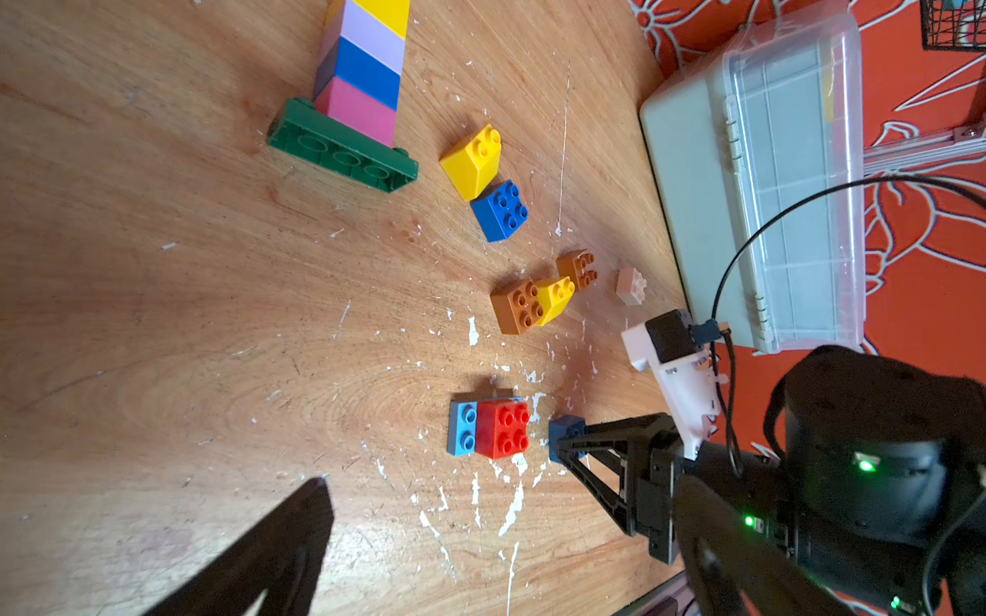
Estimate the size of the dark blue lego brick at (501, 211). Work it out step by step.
Actual size ~ 3.6 cm
Edges: (479, 223), (521, 202)
Size in the image = sqrt((521 - 479)**2 + (223 - 202)**2) = 47 px
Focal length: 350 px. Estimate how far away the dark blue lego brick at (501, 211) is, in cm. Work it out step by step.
Distance from the camera = focal length * actual size / size in the image = 350 * 3.6 / 47 = 26.8 cm
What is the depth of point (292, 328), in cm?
16.9
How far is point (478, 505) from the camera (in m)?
0.249
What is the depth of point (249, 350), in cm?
15.6
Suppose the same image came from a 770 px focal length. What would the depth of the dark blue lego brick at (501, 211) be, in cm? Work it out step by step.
Distance from the camera = focal length * actual size / size in the image = 770 * 3.6 / 47 = 59.0 cm
